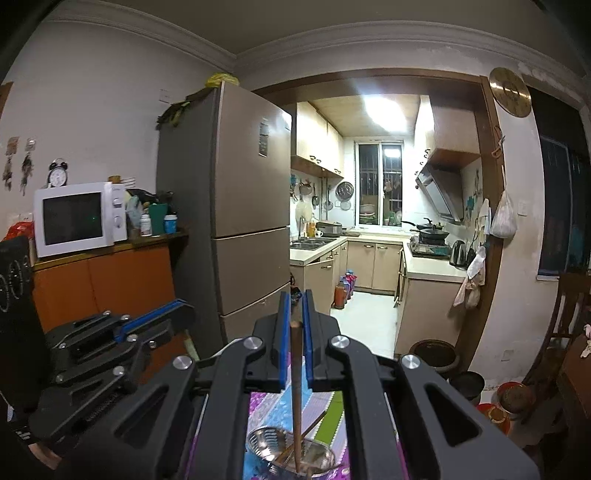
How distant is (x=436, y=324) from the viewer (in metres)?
1.397

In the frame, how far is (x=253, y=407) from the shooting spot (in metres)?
0.481

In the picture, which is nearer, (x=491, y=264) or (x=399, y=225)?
(x=491, y=264)

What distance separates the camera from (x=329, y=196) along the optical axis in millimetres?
3526

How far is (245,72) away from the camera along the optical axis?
143.5 cm

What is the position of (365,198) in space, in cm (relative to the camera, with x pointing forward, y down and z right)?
(344.4, -72.8, 108.6)

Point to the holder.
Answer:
[266,441]

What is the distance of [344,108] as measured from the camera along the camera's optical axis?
7.179 ft

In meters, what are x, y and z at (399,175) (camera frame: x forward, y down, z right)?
(3.159, -1.076, 1.605)

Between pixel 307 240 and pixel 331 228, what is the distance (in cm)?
47.0

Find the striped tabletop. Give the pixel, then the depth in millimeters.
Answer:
(266, 406), 487 millimeters

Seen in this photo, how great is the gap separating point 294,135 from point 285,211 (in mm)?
947

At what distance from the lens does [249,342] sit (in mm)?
78

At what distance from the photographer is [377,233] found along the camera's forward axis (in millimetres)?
3274

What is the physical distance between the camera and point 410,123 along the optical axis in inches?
91.47

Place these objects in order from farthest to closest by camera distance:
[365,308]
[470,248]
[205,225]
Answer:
1. [365,308]
2. [470,248]
3. [205,225]

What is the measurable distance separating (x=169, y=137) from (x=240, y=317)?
3.445ft

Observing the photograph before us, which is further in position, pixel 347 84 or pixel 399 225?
pixel 399 225

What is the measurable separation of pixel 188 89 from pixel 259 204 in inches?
42.14
